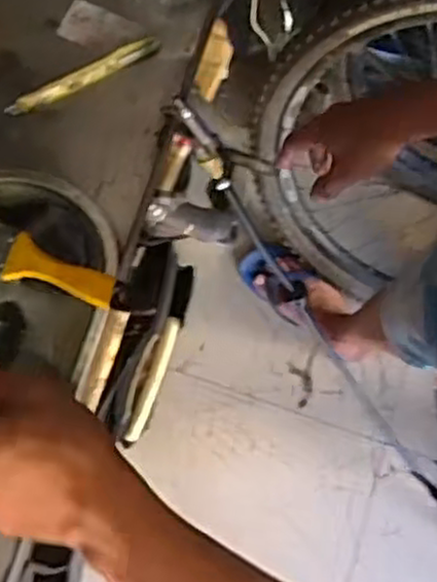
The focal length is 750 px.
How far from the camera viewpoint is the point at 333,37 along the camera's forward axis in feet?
3.368

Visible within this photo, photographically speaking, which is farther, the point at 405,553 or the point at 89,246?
the point at 405,553

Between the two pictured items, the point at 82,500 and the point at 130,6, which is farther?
the point at 130,6

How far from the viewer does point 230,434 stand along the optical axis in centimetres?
143.3

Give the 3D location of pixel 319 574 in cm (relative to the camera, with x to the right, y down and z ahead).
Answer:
(17.4, 48.0, 143.1)

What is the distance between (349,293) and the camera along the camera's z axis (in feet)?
4.589

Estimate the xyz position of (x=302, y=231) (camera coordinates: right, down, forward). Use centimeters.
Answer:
(15.0, -10.7, 134.6)

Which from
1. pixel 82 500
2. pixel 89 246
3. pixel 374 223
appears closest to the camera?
pixel 82 500

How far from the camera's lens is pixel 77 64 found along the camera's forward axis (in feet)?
1.944

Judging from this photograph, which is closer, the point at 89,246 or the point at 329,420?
the point at 89,246

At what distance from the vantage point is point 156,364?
891 mm

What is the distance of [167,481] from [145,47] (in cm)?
98.7

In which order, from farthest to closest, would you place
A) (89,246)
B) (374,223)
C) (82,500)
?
1. (374,223)
2. (89,246)
3. (82,500)

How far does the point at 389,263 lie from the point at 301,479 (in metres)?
0.416

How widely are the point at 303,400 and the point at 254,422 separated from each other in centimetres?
9.8

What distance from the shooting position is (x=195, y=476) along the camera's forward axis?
4.679ft

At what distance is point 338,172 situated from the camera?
0.685m

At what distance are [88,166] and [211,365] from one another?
0.855 m

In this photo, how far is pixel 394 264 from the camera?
138.8cm

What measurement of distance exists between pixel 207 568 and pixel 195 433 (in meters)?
1.006

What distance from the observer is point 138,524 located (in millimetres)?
428

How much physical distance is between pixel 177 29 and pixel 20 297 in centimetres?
24.6

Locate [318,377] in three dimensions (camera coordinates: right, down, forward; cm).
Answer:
(18.2, 15.2, 143.6)
